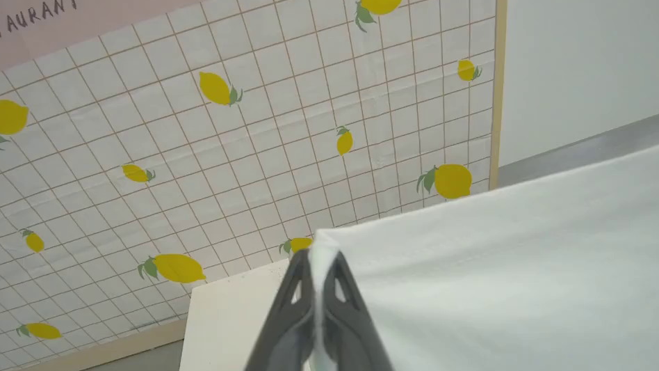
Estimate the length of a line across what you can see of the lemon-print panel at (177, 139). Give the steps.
Physical span ≈ 46.8 cm
Endpoints: (134, 24), (228, 275)
Span in pixels = √((228 - 134)² + (275 - 24)²) = 268 px
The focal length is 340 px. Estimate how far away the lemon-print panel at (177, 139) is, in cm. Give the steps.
Distance = focal length × physical span / span in pixels = 340 × 46.8 / 268 = 59.4 cm
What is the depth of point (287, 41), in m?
0.511
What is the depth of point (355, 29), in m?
0.517
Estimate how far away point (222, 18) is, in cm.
48.1
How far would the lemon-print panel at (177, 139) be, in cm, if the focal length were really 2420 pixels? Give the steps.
Distance = focal length × physical span / span in pixels = 2420 × 46.8 / 268 = 422.6 cm
